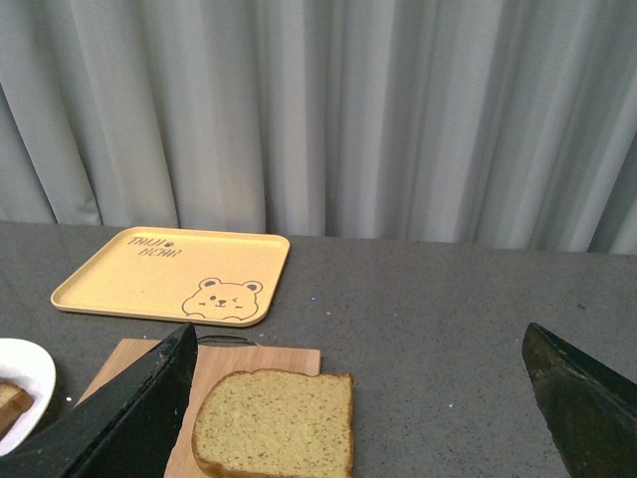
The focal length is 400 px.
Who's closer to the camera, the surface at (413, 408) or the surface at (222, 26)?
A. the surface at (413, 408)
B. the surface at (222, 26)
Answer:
A
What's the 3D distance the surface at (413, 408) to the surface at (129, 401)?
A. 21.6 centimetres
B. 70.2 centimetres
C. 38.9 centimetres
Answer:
C
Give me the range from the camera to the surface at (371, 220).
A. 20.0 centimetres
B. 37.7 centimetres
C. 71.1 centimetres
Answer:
C
